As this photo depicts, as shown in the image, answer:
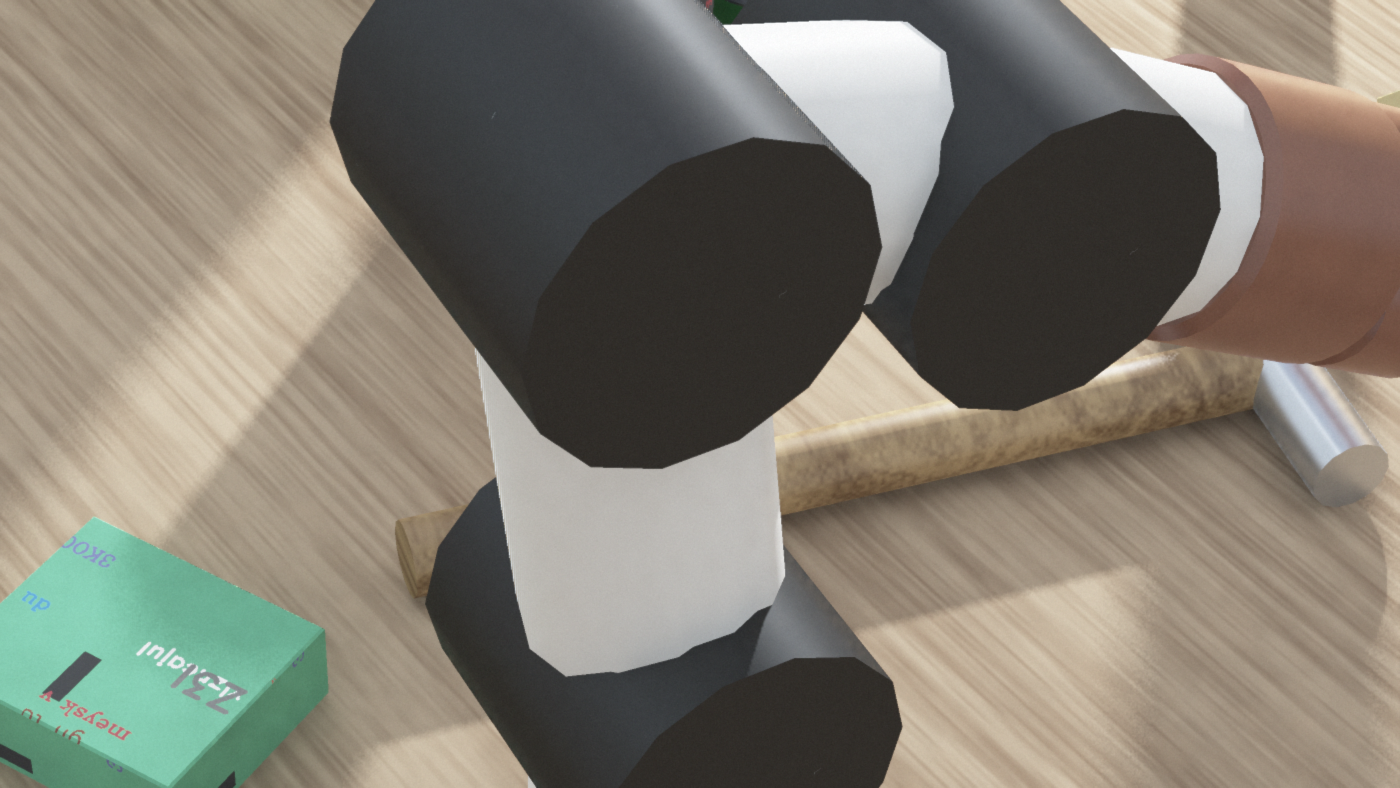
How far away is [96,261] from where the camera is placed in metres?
1.15

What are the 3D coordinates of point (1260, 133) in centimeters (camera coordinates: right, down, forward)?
(13.7, -6.4, 81.8)

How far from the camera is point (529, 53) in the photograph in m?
0.69

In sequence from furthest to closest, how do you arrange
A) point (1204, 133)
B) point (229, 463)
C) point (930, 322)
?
point (229, 463)
point (1204, 133)
point (930, 322)

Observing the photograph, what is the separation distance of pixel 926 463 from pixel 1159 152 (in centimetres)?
31.4

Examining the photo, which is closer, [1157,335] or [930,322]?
[930,322]

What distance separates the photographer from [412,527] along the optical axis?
1.02 metres

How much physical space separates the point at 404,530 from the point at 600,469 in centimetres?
29.0

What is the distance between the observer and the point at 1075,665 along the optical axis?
1023mm

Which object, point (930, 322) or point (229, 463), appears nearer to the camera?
point (930, 322)

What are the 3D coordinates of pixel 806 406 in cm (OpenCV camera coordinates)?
(3.5, 0.4, 110.5)

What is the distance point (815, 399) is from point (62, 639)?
0.882ft

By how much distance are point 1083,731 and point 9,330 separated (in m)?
0.38

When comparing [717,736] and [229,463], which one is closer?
[717,736]

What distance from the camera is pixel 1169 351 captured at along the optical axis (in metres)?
1.10

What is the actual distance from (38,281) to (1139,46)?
0.42 meters

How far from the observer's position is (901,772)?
3.244 feet

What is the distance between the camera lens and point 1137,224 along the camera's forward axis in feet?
2.53

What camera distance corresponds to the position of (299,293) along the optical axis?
44.79 inches

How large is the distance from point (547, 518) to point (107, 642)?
0.857 feet

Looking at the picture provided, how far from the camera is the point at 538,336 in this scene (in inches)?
26.47

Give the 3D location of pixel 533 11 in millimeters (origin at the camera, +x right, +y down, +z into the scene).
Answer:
(-35, -80, 697)

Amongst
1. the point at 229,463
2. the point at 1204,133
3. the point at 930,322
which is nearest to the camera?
the point at 930,322
